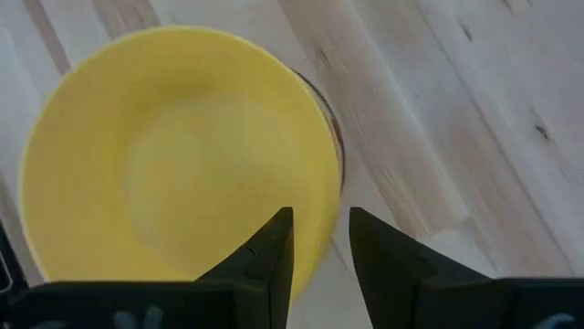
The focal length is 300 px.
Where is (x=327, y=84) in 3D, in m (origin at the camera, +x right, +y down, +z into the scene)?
(0.024, -0.057, 0.206)

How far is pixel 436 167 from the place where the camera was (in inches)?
7.56

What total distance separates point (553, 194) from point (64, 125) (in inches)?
10.19

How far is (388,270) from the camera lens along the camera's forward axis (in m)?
0.07

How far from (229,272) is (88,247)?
0.10 meters

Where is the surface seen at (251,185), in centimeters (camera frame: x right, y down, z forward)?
(-1.9, 0.9, 14.1)

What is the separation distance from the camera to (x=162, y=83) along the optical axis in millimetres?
127

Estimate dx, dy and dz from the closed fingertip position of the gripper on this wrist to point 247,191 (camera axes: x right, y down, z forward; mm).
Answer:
(-32, -6, 33)

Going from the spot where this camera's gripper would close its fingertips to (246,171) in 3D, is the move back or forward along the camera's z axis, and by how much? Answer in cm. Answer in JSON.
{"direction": "forward", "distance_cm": 3.1}

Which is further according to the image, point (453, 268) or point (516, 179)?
point (516, 179)

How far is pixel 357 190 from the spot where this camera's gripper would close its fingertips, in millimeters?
100

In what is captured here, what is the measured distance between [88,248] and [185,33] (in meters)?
0.10

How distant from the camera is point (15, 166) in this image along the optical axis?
0.885 feet

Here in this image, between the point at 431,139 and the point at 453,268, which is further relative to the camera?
the point at 431,139

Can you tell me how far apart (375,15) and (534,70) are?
0.337ft

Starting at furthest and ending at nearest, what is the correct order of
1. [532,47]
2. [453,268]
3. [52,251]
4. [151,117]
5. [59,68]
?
[59,68], [532,47], [151,117], [52,251], [453,268]

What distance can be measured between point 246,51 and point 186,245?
0.325 ft

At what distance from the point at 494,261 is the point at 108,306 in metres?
0.22

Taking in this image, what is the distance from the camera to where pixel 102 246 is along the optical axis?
131mm

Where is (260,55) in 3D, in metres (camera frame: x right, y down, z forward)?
(-0.012, -0.040, 0.108)

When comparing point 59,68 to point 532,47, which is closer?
point 532,47

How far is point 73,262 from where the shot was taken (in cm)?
12.0

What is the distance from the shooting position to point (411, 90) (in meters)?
0.19

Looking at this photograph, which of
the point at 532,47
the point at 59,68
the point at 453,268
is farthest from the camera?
the point at 59,68

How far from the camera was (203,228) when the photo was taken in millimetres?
149

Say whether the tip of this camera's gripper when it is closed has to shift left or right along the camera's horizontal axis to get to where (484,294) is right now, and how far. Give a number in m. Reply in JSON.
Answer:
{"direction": "right", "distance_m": 0.016}

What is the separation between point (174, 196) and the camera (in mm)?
147
